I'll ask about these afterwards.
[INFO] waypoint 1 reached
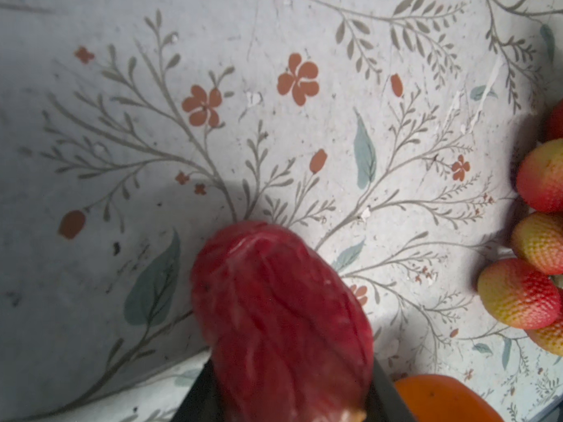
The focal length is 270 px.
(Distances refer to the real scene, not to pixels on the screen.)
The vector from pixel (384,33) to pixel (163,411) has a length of 162 mm.
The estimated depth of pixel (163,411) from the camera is 105 mm.
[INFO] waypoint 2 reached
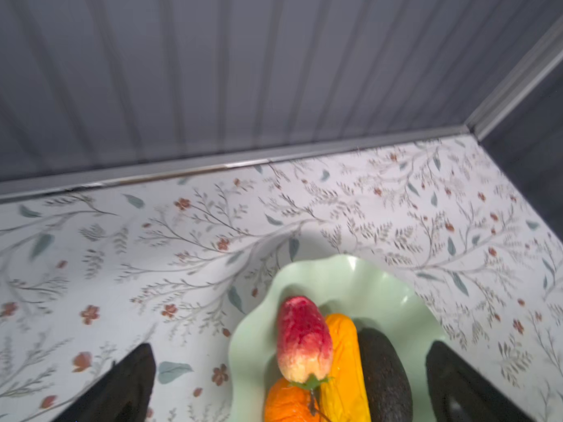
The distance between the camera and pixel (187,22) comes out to 275 mm.
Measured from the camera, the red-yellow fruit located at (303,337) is 242 mm away.
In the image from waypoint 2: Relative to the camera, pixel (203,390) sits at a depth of 272 mm.
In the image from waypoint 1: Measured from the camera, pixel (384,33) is 109 mm away.
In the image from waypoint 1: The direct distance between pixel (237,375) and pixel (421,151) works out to 120 mm.
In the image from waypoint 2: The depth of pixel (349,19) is 328 mm.
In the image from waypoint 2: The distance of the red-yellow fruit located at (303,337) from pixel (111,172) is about 320 mm.
